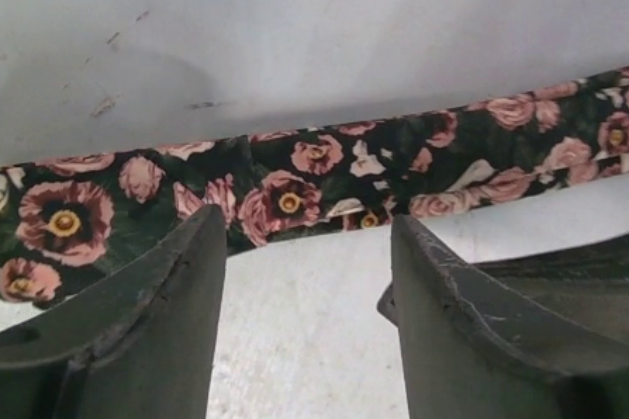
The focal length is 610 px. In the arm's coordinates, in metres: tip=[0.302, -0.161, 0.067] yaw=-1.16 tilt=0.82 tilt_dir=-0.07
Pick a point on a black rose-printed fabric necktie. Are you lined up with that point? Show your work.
Black rose-printed fabric necktie: pixel (82, 211)
Spot straight below the gripper: (248, 196)
Error right in the picture ≈ -0.048 m
Error up in the picture ≈ 0.002 m
Picture right, in the arm's axes = (cos(yaw), sin(yaw)) = (cos(-1.16), sin(-1.16)) = (0.399, -0.917)
Picture up, in the arm's axes = (-sin(yaw), cos(yaw)) = (0.917, 0.399)
Move = error right × picture right + error up × picture up = -0.048 × (0.399, -0.917) + 0.002 × (0.917, 0.399) = (-0.017, 0.045) m
Target = tip + move = (0.302, -0.161) + (-0.017, 0.045) = (0.285, -0.116) m
Length of the move = √((-0.017)² + 0.045²) = 0.048 m
Lined up (within 0.02 m)? 0.048 ≥ 0.02, so no
